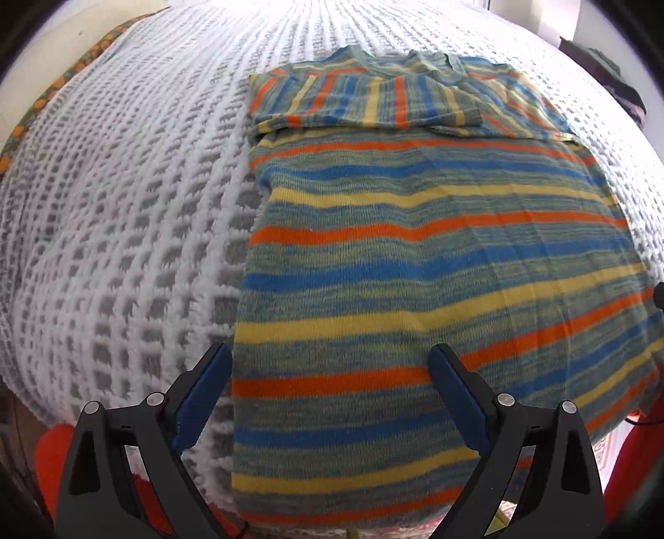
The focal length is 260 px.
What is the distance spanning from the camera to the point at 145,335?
13.0 cm

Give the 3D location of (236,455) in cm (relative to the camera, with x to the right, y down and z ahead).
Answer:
(-4.6, 8.8, 9.6)

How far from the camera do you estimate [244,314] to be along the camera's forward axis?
125 mm

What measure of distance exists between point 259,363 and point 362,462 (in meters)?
0.07

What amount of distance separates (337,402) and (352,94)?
0.904ft

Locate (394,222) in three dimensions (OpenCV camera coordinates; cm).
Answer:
(4.0, -3.3, 15.0)

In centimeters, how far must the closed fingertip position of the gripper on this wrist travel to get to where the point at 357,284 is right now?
3.4

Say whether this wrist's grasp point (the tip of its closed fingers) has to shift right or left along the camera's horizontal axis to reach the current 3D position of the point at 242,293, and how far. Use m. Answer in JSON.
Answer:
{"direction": "left", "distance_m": 0.046}

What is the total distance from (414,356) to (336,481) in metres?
0.07

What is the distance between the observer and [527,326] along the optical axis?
0.372ft

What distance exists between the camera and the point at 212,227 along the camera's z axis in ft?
0.51

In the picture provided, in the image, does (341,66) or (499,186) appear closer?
(499,186)

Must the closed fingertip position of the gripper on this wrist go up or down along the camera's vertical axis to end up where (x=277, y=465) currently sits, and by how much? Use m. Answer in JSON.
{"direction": "down", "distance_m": 0.055}

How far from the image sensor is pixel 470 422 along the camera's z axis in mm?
67

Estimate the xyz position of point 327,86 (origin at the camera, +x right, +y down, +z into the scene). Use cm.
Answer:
(-0.2, -21.3, 22.5)

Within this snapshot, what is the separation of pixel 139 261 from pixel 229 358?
0.11 m

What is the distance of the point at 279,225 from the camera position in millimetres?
145

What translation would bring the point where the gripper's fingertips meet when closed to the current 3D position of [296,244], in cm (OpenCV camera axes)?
(-1.8, -5.3, 1.1)

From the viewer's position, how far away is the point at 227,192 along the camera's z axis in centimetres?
16.7

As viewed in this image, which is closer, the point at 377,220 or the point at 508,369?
the point at 508,369

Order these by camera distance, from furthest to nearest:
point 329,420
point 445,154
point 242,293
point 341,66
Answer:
point 341,66 → point 445,154 → point 242,293 → point 329,420

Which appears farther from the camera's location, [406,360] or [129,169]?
[129,169]

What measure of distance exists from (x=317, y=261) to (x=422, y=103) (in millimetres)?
206

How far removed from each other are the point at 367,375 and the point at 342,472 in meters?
0.05

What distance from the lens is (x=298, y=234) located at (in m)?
0.14

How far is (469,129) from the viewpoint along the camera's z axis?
0.593 ft

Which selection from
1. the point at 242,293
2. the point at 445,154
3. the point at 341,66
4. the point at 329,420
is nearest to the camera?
the point at 329,420
